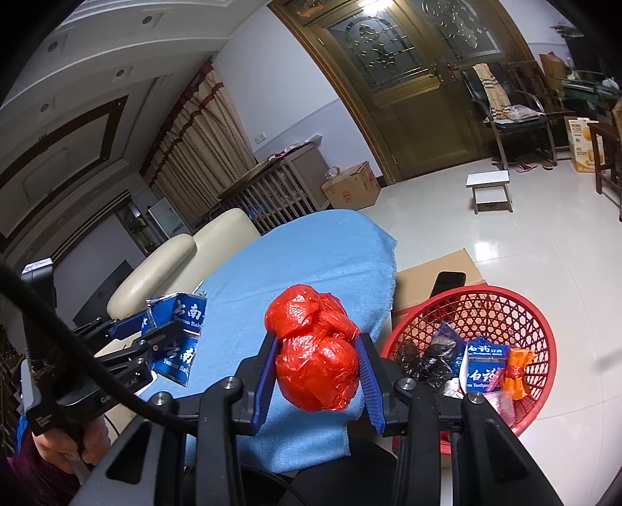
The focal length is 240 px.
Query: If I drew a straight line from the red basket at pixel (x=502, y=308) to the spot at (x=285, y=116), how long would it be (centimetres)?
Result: around 287.8 centimeters
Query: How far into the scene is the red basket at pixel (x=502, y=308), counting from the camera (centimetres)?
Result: around 27.4 centimeters
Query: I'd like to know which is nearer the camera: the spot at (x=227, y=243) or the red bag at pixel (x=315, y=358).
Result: the red bag at pixel (x=315, y=358)
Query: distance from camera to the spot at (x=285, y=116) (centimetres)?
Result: around 235.4 centimeters
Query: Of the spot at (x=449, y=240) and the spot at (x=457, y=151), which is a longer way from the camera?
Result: the spot at (x=457, y=151)
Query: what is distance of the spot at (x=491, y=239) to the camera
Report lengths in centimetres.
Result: around 104.3 centimeters
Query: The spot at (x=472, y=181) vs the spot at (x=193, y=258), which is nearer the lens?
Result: the spot at (x=193, y=258)
